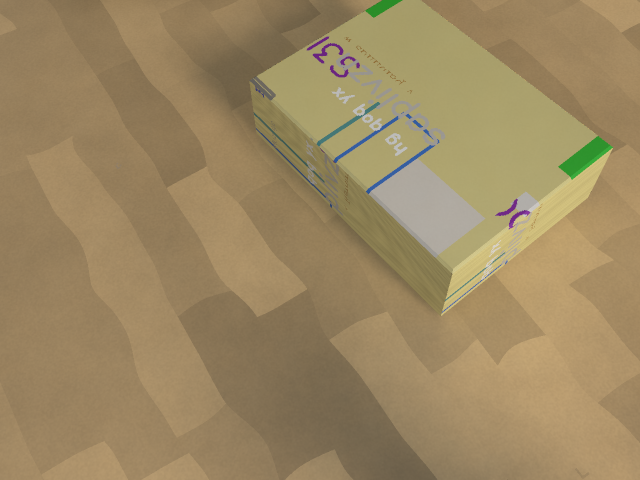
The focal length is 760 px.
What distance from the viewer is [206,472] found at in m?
0.203

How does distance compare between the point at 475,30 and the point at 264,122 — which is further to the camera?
the point at 475,30

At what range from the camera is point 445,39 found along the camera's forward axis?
0.806ft

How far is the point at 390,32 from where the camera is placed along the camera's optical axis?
9.75 inches

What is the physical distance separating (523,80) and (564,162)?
3.2cm

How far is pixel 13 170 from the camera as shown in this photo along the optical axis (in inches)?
10.06

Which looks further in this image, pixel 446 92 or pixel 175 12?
pixel 175 12

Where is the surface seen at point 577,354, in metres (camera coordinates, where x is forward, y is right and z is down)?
(0.218, 0.074, 0.033)

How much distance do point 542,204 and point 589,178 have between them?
0.084 feet

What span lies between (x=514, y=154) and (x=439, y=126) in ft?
0.077

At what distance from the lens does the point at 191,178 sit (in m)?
0.253

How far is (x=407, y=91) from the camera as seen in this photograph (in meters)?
0.234

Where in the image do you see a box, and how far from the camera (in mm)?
(426, 145), 223 mm

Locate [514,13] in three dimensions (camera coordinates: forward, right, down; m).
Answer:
(0.290, 0.074, -0.086)

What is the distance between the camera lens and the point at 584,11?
290 mm

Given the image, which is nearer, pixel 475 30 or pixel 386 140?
pixel 386 140

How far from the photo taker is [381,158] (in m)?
0.221

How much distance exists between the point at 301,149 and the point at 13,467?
4.79 inches
